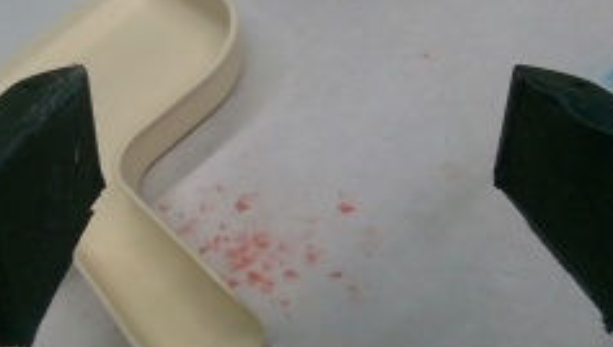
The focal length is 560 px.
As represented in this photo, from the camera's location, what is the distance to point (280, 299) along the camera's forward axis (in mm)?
158

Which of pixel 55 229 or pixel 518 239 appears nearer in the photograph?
pixel 55 229

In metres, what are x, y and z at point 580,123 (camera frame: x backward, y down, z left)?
(-0.076, -0.007, -0.036)

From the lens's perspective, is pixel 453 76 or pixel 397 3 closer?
pixel 453 76

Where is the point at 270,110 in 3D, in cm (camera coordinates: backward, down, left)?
(-19.5, -2.2, 1.3)

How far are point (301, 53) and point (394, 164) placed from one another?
6.0cm

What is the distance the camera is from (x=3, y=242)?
2.88 inches

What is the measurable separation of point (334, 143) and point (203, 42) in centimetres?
7.1

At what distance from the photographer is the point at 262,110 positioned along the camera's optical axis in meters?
0.196

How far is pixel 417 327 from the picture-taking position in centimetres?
14.9

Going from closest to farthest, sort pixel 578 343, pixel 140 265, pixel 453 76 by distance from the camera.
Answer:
1. pixel 578 343
2. pixel 140 265
3. pixel 453 76

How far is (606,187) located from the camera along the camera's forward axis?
7.2 centimetres

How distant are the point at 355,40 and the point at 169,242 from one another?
0.101m

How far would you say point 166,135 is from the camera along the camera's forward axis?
0.185m

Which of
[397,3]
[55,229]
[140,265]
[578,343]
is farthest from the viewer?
[397,3]

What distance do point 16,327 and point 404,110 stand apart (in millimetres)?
138

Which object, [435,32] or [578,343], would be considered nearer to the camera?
[578,343]

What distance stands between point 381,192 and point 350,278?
1.12 inches

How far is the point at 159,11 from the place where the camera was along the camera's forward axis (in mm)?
230

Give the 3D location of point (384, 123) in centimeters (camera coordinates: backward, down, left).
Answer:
(-18.5, -1.7, -2.5)

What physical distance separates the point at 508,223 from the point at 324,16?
10.5 cm

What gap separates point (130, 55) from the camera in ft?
0.718

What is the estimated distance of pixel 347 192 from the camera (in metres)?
0.173
